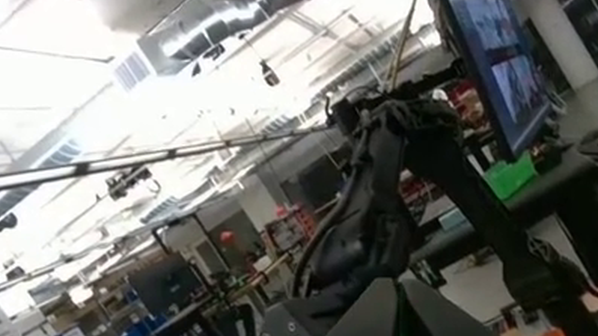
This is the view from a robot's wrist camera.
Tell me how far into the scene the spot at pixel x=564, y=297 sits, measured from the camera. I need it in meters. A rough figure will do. Roughly 0.60 m
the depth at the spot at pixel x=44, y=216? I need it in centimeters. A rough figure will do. Roughly 428 cm
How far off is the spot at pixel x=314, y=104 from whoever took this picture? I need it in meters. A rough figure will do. Roughly 4.51 m
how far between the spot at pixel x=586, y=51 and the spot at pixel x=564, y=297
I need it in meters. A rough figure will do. Roughly 3.92 m
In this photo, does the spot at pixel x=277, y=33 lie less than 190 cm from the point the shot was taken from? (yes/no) No
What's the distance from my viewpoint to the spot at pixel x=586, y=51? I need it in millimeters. Roughly 3801 mm
